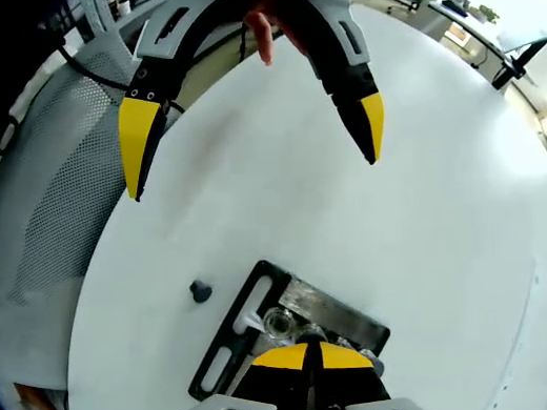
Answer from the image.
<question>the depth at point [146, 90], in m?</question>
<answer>About 0.079 m</answer>
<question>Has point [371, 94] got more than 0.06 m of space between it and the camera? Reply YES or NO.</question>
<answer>YES</answer>
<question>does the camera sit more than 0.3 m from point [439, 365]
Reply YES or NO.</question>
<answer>NO</answer>
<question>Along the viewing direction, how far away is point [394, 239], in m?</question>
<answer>About 0.187 m</answer>
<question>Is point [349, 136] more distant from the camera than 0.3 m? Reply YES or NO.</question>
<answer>NO</answer>
